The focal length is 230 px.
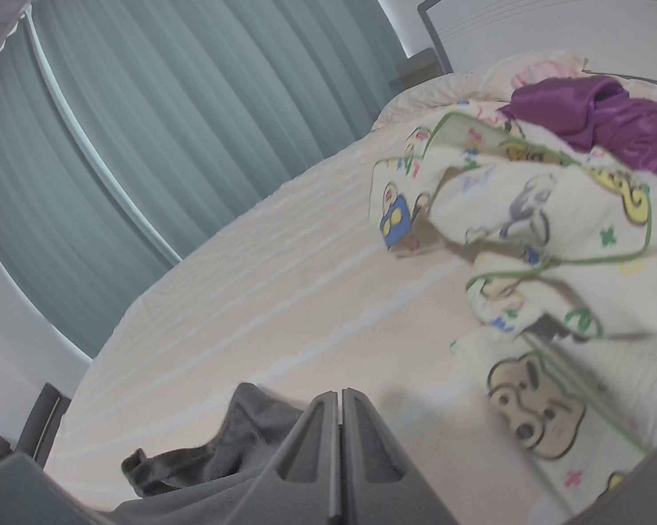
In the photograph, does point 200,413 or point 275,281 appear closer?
point 200,413

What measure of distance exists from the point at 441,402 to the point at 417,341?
1.61 inches

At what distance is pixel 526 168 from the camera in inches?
3.49

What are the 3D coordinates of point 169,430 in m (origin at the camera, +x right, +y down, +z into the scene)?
(-0.165, 0.169, 0.173)

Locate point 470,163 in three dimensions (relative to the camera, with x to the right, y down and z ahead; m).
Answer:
(0.084, -0.060, 0.119)

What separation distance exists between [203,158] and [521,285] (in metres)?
1.364

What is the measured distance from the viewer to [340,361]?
15.0 centimetres

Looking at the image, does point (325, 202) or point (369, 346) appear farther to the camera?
point (325, 202)

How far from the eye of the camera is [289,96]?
3.421ft

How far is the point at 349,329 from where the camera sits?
168 mm

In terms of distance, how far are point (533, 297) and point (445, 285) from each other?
0.063 meters

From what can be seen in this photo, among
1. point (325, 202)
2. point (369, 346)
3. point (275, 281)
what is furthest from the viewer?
point (325, 202)

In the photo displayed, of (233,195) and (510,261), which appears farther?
(233,195)

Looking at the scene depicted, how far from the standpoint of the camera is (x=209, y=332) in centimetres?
28.6

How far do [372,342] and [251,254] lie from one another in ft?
1.140

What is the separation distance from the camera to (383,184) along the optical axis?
18.5 centimetres

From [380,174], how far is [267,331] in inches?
7.11

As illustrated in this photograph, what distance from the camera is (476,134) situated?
0.110 m

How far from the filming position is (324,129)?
3.806 ft

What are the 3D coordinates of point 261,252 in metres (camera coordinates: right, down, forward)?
(-0.121, -0.019, 0.414)

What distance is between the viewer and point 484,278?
111mm

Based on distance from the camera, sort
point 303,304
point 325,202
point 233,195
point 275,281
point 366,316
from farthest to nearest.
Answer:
point 233,195 → point 325,202 → point 275,281 → point 303,304 → point 366,316

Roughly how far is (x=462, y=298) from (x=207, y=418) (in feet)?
0.748
